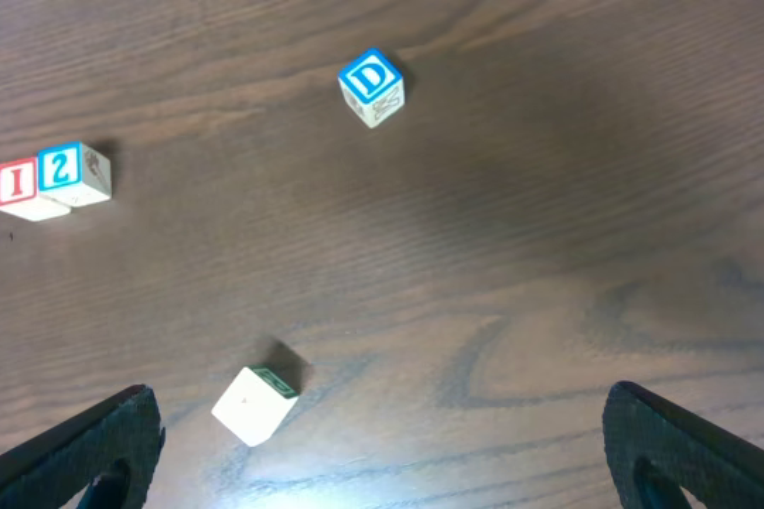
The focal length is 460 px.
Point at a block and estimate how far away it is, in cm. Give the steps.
Pixel: (371, 79)
Opposite edges: (354, 62), (392, 113)
Size in the image = sqrt((392 - 354)^2 + (113 - 62)^2) = 64 px
Actual size ≈ 3.9 cm
Distance = focal length * actual size / size in the image = 460 * 3.9 / 64 = 28.0 cm
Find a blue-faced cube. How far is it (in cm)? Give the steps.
Pixel: (75, 168)
Opposite edges: (73, 143), (75, 205)
Size in the image = sqrt((75 - 73)^2 + (205 - 143)^2) = 62 px
Actual size ≈ 4.1 cm
Distance = focal length * actual size / size in the image = 460 * 4.1 / 62 = 30.4 cm
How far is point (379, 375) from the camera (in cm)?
26.9
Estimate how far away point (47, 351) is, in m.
0.29
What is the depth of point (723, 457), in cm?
6.2
